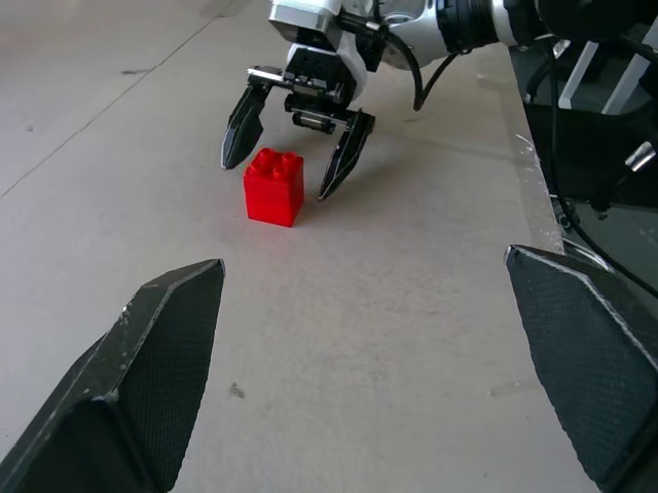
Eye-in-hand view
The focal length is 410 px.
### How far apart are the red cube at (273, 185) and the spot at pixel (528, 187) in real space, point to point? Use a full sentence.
The actual distance between the red cube at (273, 185) and the spot at pixel (528, 187) is close to 0.203 m.

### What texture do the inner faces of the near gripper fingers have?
They have a fine, grid-like texture on a dark surface.

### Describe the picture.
Two dark gripper fingers frame a pale grey surface, where another robot arm's open gripper is positioned around a red toy block.

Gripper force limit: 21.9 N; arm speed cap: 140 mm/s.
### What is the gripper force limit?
21.9 N

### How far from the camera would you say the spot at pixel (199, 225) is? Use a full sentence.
The spot at pixel (199, 225) sits 0.284 m from the camera.

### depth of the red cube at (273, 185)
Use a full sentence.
The depth of the red cube at (273, 185) is 0.259 m.

